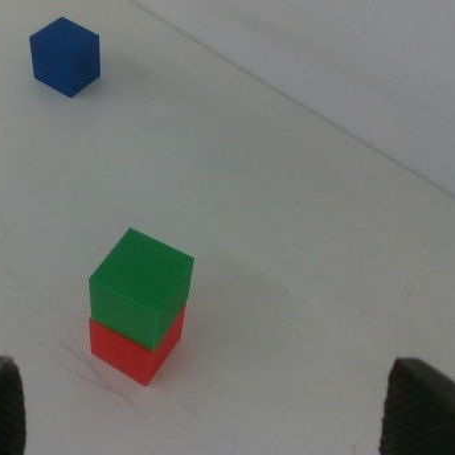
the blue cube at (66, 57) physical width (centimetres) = 7.9
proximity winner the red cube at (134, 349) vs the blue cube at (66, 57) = red cube
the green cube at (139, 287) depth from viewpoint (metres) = 0.378
